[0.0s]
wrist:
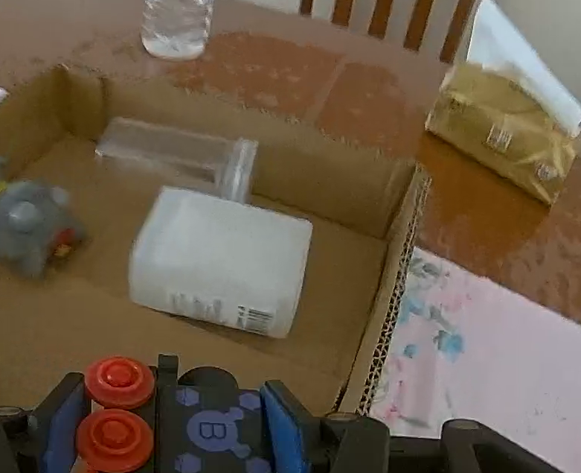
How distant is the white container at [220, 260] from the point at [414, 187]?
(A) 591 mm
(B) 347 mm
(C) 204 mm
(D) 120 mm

(D)

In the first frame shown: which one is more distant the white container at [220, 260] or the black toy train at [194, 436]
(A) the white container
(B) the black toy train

(A)

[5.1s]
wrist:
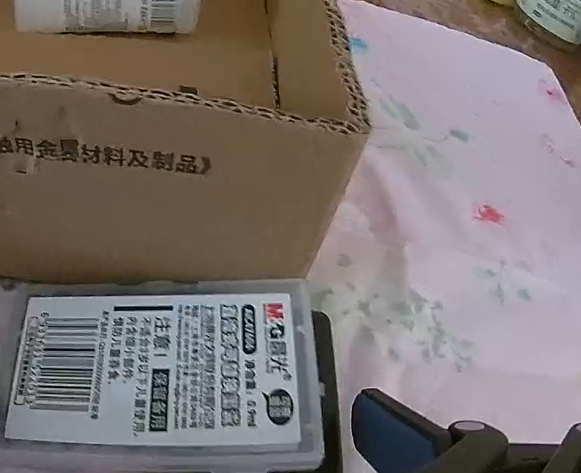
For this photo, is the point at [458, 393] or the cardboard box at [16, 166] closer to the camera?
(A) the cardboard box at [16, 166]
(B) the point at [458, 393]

(A)

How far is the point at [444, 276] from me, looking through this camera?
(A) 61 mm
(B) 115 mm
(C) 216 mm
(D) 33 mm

(C)

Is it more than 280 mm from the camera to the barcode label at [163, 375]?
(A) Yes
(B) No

(B)

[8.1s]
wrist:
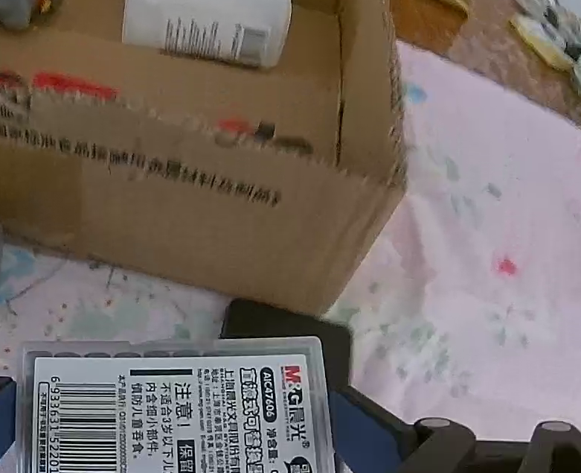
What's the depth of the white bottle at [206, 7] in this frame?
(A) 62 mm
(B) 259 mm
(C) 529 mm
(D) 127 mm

(B)

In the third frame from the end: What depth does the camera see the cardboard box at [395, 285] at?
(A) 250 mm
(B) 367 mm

(A)

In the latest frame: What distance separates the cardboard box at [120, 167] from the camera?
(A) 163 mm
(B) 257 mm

(A)

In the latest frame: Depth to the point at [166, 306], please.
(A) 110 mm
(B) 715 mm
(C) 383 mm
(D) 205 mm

(D)

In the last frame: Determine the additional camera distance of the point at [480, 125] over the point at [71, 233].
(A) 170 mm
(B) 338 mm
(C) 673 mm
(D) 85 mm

(A)

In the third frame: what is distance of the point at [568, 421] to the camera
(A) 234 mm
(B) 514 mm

(A)

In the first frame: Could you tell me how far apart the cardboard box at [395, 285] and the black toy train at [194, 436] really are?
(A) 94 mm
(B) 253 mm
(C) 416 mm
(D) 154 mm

(D)

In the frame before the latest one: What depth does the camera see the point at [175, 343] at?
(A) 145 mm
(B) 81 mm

(A)

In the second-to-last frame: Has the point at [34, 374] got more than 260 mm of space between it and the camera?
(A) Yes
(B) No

(B)

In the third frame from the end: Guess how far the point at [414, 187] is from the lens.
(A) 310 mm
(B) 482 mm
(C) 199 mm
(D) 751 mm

(A)

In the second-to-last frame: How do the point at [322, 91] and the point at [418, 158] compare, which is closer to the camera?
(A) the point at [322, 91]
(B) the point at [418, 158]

(A)

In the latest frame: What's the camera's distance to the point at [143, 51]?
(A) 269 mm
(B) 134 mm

(A)

